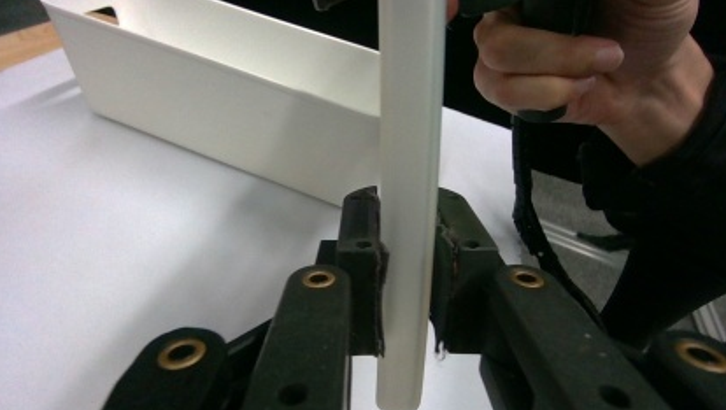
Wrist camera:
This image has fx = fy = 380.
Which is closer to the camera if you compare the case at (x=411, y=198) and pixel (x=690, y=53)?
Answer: the case at (x=411, y=198)
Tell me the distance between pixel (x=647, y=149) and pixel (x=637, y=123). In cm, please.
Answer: roughly 2.4 centimeters
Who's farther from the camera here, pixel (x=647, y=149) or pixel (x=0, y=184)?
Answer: pixel (x=0, y=184)
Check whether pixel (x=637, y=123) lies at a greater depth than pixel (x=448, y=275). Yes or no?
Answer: yes
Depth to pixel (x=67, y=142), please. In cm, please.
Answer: roughly 30.5 centimeters
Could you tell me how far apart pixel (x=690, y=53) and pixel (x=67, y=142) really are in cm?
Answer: roughly 41.9 centimeters
